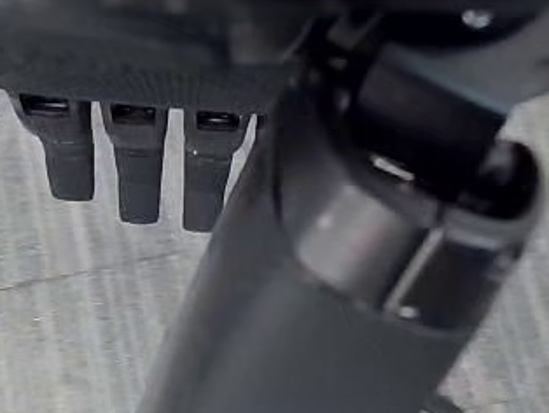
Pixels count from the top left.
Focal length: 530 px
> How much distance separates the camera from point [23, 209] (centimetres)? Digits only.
60.9
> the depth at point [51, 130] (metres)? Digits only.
0.121
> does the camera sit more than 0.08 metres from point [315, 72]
no
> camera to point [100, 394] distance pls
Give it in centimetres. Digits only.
57.7
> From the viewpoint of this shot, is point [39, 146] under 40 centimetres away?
no
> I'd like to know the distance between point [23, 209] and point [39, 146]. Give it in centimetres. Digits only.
7.9
